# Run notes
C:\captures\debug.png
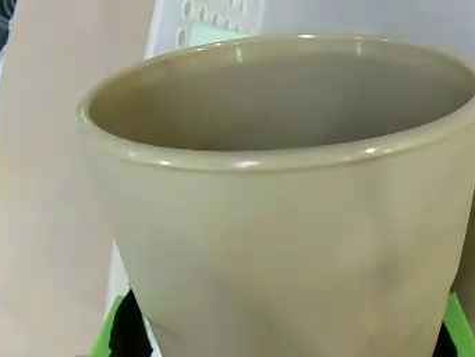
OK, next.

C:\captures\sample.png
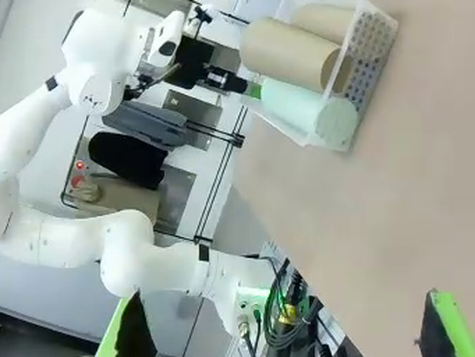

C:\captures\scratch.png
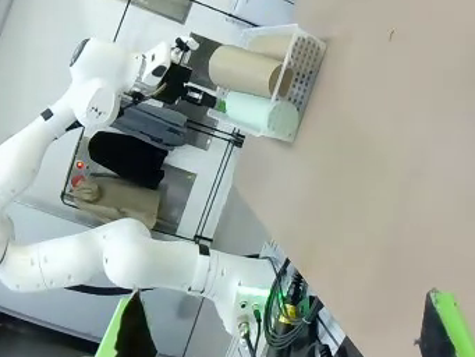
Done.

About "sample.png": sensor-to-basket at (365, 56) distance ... 63.4 cm.
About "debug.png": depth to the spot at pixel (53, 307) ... 32.0 cm.
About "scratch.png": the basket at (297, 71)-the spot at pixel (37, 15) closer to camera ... The basket at (297, 71).
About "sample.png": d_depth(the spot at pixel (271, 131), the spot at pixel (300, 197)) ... 26.5 cm.
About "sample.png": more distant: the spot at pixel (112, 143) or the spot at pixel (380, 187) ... The spot at pixel (112, 143).
